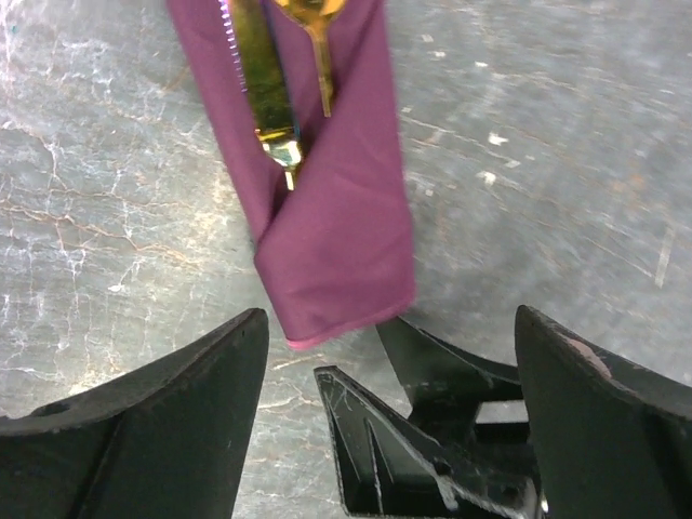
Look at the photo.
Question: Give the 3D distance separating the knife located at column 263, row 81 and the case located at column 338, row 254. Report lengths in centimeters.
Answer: 9.3 cm.

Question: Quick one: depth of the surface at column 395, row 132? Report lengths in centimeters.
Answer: 24.2 cm.

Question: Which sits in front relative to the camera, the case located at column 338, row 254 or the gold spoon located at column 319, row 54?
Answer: The gold spoon.

